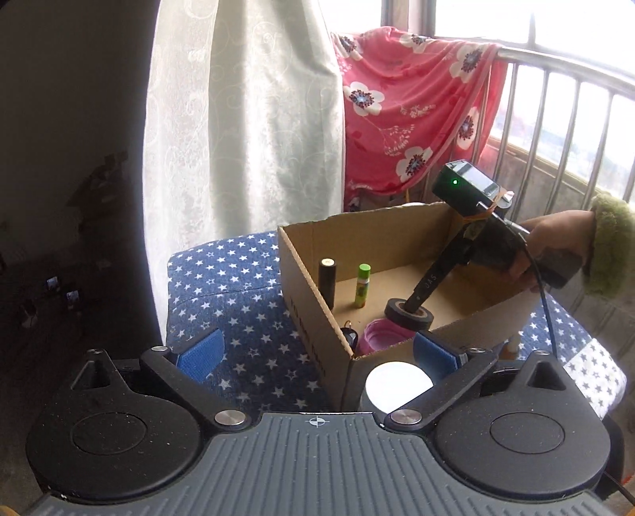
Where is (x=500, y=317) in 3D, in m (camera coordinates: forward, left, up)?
(0.264, -0.186, -0.057)

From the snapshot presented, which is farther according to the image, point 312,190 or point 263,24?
point 312,190

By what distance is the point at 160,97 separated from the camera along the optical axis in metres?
0.375

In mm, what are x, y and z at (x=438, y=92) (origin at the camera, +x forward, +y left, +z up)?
(1093, -525, 752)

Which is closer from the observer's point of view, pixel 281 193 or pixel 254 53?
pixel 254 53

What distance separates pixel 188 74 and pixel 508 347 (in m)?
0.655

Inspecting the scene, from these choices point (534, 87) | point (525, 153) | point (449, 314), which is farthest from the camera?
point (525, 153)

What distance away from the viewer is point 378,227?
418 millimetres

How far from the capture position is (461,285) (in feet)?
1.364

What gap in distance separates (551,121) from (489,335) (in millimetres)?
1003

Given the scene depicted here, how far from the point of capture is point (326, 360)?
247 millimetres

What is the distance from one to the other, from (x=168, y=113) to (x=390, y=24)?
1754mm

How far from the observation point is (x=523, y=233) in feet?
0.757

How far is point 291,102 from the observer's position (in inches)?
37.97

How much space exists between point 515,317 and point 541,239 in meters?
0.112

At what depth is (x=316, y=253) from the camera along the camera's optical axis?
40.0cm

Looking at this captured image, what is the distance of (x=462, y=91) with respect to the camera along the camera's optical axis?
1008mm

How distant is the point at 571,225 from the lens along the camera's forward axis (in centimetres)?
19.9

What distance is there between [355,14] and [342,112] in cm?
100.1

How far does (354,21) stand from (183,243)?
5.699 feet

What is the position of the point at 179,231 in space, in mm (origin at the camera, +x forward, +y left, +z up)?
(581, 297, 64)

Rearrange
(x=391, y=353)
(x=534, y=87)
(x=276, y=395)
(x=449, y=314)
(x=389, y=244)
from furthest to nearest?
(x=534, y=87) > (x=389, y=244) > (x=449, y=314) > (x=276, y=395) > (x=391, y=353)
